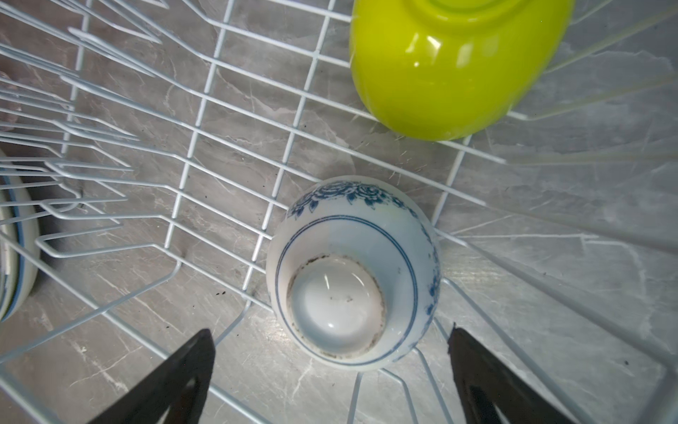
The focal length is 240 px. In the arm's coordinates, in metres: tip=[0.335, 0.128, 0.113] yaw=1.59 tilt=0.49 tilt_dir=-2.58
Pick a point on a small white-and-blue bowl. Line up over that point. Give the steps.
Small white-and-blue bowl: at (352, 271)
Spot straight below the gripper: (339, 316)
Offset right in the image ≈ 0.006 m
Offset up in the image ≈ 0.021 m
Image right, in the arm's axes = (cos(yaw), sin(yaw)) = (cos(1.59), sin(1.59)) = (-0.019, 1.000)
Image up, in the arm's axes = (-sin(yaw), cos(yaw)) = (-1.000, -0.019)
Move = offset right * image right + offset up * image up = 0.006 * (-0.019, 1.000) + 0.021 * (-1.000, -0.019) = (-0.021, 0.006) m
Goal = tip + move = (0.335, 0.128) + (-0.021, 0.006) = (0.314, 0.134) m
Distance to move = sqrt((-0.021)^2 + 0.006^2) = 0.022 m
Lined up already (within 0.02 m)? 0.022 >= 0.02, so no
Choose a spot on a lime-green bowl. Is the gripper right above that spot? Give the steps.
Lime-green bowl: at (451, 66)
Spot straight below the gripper: (339, 316)
Offset right in the image ≈ 0.048 m
Offset up in the image ≈ 0.105 m
Image right, in the arm's axes = (cos(yaw), sin(yaw)) = (cos(1.59), sin(1.59)) = (-0.019, 1.000)
Image up, in the arm's axes = (-sin(yaw), cos(yaw)) = (-1.000, -0.019)
Move = offset right * image right + offset up * image up = 0.048 * (-0.019, 1.000) + 0.105 * (-1.000, -0.019) = (-0.106, 0.046) m
Goal = tip + move = (0.335, 0.128) + (-0.106, 0.046) = (0.229, 0.174) m
Distance to move = sqrt((-0.106)^2 + 0.046^2) = 0.116 m
Lined up (within 0.02 m)? 0.116 >= 0.02, so no
